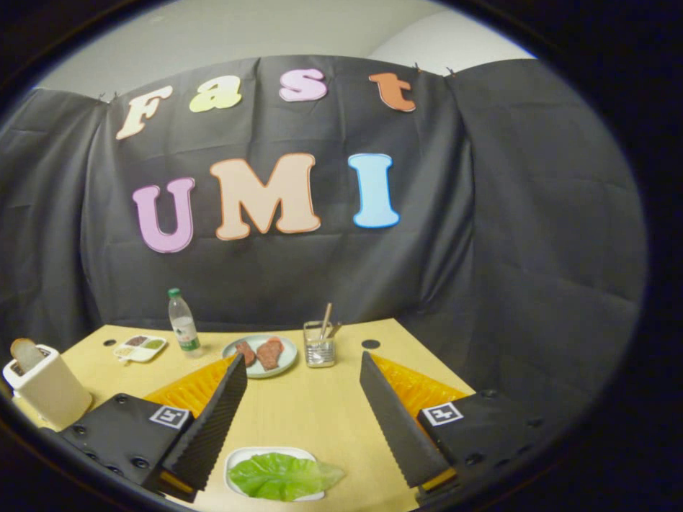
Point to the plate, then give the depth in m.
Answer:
(260, 356), 0.536 m

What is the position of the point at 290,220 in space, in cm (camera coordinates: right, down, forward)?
(-17.5, -14.3, 80.6)

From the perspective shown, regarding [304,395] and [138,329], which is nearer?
[304,395]

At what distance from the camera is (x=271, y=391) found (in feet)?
1.387

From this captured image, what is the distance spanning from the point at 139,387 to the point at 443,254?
113.2 cm

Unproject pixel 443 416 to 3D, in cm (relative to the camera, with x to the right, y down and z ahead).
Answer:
(4.3, 7.0, 6.4)

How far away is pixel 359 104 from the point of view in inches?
31.17

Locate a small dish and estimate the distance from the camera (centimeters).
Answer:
(140, 348), 47.2 centimeters

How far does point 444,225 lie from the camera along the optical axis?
2.955 feet

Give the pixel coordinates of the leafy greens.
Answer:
[283,475]

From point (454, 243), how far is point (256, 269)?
799 mm

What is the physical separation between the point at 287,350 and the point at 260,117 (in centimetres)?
94.1

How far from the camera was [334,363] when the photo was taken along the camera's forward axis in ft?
1.814

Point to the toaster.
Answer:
[51,390]

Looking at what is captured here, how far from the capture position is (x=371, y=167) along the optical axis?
83.9 centimetres

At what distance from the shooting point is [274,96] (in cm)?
71.7

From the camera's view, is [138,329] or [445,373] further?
[138,329]

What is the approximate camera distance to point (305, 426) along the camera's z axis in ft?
1.043

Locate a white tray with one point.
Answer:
(234,460)

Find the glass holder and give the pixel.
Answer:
[319,345]

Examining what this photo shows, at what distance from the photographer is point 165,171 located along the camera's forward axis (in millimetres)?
670

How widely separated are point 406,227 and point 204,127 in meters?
0.907
